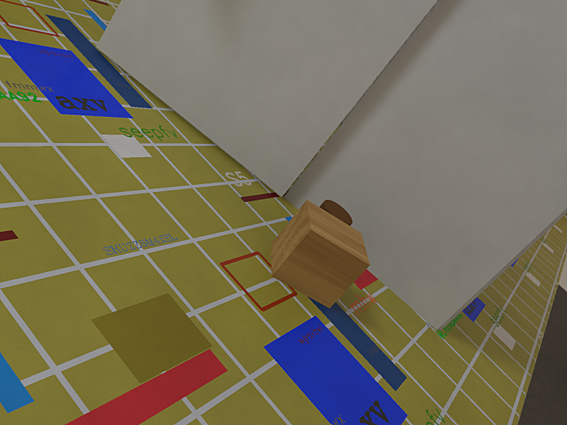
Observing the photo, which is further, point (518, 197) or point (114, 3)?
point (114, 3)

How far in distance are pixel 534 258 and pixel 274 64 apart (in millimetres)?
601

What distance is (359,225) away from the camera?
1.473 ft

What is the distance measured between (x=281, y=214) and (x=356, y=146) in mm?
76

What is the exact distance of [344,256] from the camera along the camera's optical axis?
35.3 centimetres

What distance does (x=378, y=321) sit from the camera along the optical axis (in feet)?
1.311

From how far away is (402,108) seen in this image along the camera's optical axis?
16.43 inches

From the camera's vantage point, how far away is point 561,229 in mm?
1249

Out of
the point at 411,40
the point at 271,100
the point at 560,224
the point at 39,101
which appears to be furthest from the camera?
the point at 560,224

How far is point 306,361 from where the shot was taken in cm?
31.3

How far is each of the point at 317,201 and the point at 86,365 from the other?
0.860ft

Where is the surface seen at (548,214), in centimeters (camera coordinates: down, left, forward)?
(0.2, -18.3, 40.3)

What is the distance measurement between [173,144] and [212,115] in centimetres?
4.8

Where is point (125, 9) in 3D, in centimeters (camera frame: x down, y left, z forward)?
(-15.3, 12.0, 44.0)

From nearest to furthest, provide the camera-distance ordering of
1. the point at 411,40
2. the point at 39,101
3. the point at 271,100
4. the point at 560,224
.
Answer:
the point at 39,101 → the point at 411,40 → the point at 271,100 → the point at 560,224

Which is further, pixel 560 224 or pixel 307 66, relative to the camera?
pixel 560 224

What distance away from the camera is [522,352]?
0.527 metres

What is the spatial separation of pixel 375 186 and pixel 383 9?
4.95 inches

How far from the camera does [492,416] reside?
397 mm

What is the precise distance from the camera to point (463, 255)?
42.9 centimetres

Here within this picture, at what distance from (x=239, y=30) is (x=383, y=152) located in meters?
0.138

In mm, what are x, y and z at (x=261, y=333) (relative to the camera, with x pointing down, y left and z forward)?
(64, 12, 308)
